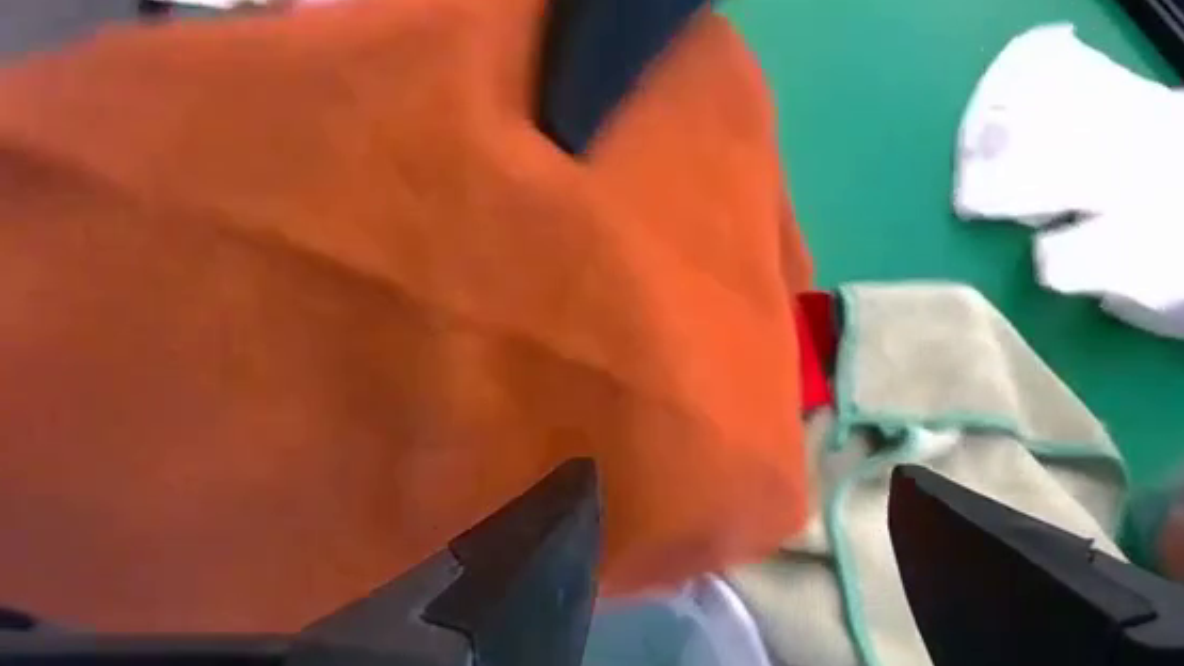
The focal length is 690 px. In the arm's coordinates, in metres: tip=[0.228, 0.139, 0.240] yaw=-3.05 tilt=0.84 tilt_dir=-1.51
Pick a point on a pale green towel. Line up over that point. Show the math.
Pale green towel: pixel (956, 410)
Going straight down, the gripper lands at: (704, 596)
Gap right in the image ≈ 0.123 m
Gap up in the image ≈ 0.098 m
Image right, in the arm's axes = (cos(yaw), sin(yaw)) = (cos(-3.05), sin(-3.05)) = (-0.996, -0.091)
Image up, in the arm's axes = (-sin(yaw), cos(yaw)) = (0.091, -0.996)
Move = gap right × image right + gap up × image up = 0.123 × (-0.996, -0.091) + 0.098 × (0.091, -0.996) = (-0.114, -0.109) m
Goal = tip + move = (0.228, 0.139) + (-0.114, -0.109) = (0.114, 0.030) m
Distance to move = √((-0.114)² + (-0.109)²) = 0.158 m
Lined up already (within 0.02 m)? 0.158 ≥ 0.02, so no
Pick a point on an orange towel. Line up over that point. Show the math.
Orange towel: pixel (378, 323)
Going straight down, the gripper lands at: (704, 596)
Gap right in the image ≈ -0.061 m
Gap up in the image ≈ 0.025 m
Image right, in the arm's axes = (cos(yaw), sin(yaw)) = (cos(-3.05), sin(-3.05)) = (-0.996, -0.091)
Image up, in the arm's axes = (-sin(yaw), cos(yaw)) = (0.091, -0.996)
Move = gap right × image right + gap up × image up = -0.061 × (-0.996, -0.091) + 0.025 × (0.091, -0.996) = (0.063, -0.019) m
Goal = tip + move = (0.228, 0.139) + (0.063, -0.019) = (0.291, 0.120) m
Distance to move = √(0.063² + (-0.019)²) = 0.066 m
Lined up already (within 0.02 m)? 0.066 ≥ 0.02, so no
